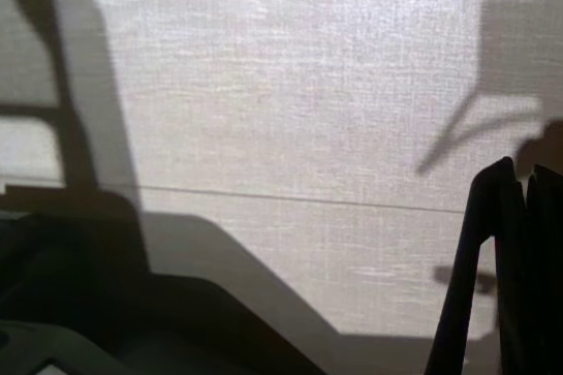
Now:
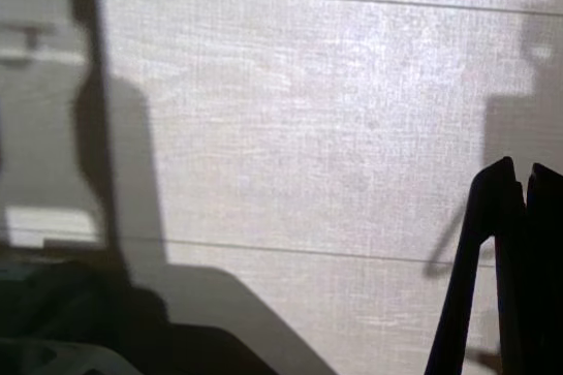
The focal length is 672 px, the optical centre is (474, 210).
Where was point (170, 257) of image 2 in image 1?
[145, 205]
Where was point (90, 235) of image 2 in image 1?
[55, 180]
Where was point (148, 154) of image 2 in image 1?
[110, 92]
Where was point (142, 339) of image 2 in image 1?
[122, 290]
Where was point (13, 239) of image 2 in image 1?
out of view
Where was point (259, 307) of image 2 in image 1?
[245, 257]
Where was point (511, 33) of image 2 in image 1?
out of view
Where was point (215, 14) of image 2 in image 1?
out of view
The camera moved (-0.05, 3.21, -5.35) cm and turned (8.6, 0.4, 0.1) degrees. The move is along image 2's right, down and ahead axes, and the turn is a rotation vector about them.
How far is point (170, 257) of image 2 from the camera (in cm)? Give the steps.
Same point in image 1: (145, 205)
Lens distortion: small
Without the rotation = (145, 205) rotated by (-8.6, -0.4, -0.1) degrees = (136, 307)
Shift in y = 307 − 257 = 50 px
Pixels from centre = 307 − 210 = 97 px
Depth = (focal length × move down − pixels from centre × move ahead) ÷ shift = (672 × 3.21 − 97 × (-5.35)) ÷ 50 = (2157.12 − (-518.95)) ÷ 50 = 2676.07 ÷ 50 = 53.5 cm
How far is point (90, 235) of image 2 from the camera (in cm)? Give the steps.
Same point in image 1: (55, 180)
Lens distortion: small
Without the rotation = (55, 180) rotated by (-8.6, -0.4, -0.1) degrees = (47, 282)
Shift in y = 282 − 235 = 47 px
Pixels from centre = 282 − 210 = 72 px
Depth = (focal length × move down − pixels from centre × move ahead) ÷ shift = (672 × 3.21 − 72 × (-5.35)) ÷ 47 = (2157.12 − (-385.2)) ÷ 47 = 2542.32 ÷ 47 = 54.1 cm
